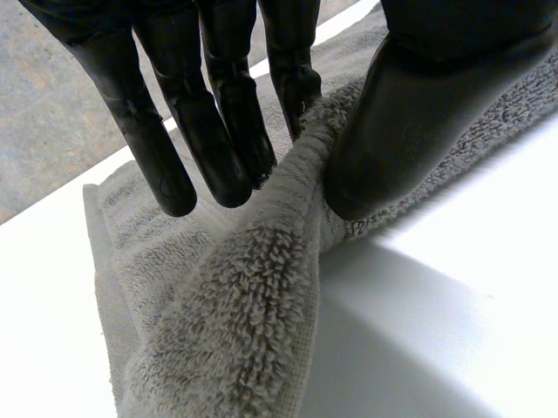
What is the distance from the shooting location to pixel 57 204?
465 mm

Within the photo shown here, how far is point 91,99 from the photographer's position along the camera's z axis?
548mm

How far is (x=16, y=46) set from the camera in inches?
19.11

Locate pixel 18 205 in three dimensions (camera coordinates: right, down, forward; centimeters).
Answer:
(-41.2, -1.1, 53.5)

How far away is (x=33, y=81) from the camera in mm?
505

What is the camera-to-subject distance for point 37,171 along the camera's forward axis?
537 millimetres

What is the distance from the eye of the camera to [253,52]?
66.1 cm

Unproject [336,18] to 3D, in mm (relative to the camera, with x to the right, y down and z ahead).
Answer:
(117, -402, 705)

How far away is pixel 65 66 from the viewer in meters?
0.519

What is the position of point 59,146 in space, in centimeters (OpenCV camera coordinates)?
(-35.2, -10.5, 54.3)

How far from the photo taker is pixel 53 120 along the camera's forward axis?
1.739 ft

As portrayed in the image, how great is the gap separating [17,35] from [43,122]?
4.73 inches

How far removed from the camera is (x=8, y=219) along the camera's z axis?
0.533 m
